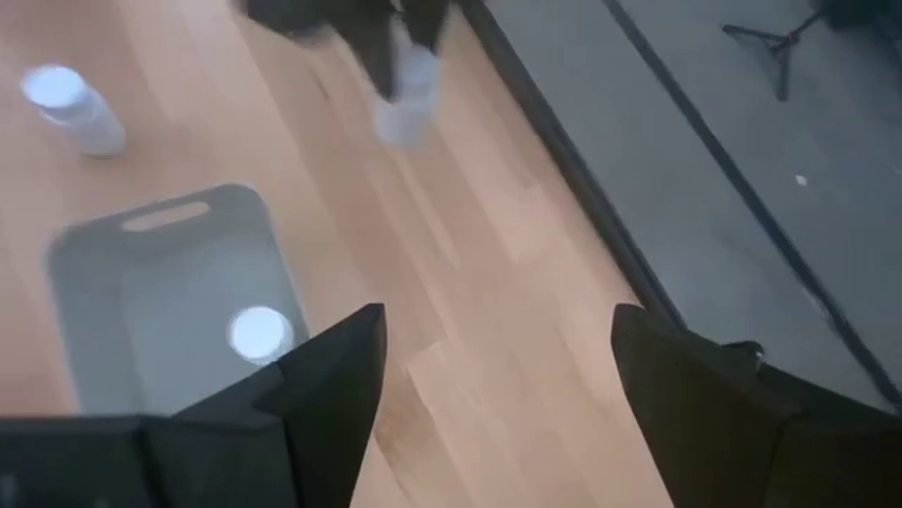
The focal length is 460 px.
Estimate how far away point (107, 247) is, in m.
0.333
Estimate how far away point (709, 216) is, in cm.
164.3
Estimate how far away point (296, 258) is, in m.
0.412
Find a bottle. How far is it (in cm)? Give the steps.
Location: (71, 103)
Endpoints: (61, 127), (95, 90)
Apparent size = √((95 - 61)² + (127 - 90)²) = 50 px
Physical size ≈ 3.9 cm
Depth = focal length · physical size / apparent size = 460 · 3.9 / 50 = 35.9 cm
